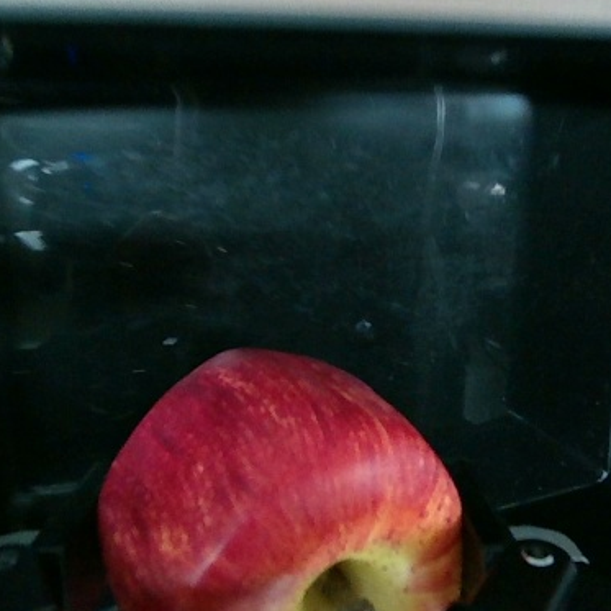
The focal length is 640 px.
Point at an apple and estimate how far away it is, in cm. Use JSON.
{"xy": [285, 493], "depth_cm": 12.2}
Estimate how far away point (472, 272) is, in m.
0.308
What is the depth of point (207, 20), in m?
0.147
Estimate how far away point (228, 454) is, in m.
0.128
